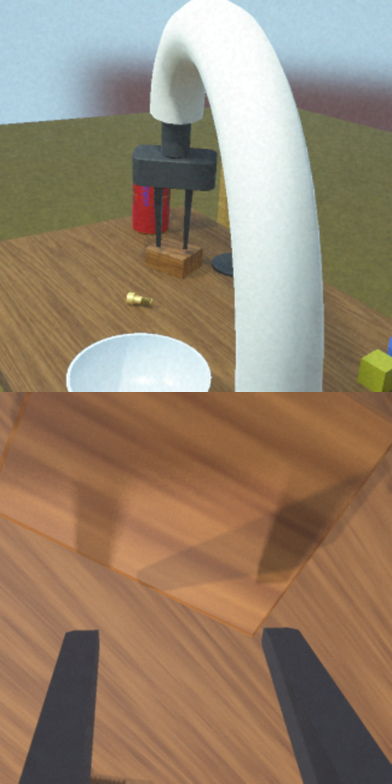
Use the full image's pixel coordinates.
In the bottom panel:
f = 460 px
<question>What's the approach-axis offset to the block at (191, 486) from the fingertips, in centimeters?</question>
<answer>To be level with the block at (191, 486), the gripper must still advance 1.9 centimeters.</answer>
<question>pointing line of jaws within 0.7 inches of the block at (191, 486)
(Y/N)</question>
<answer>N</answer>
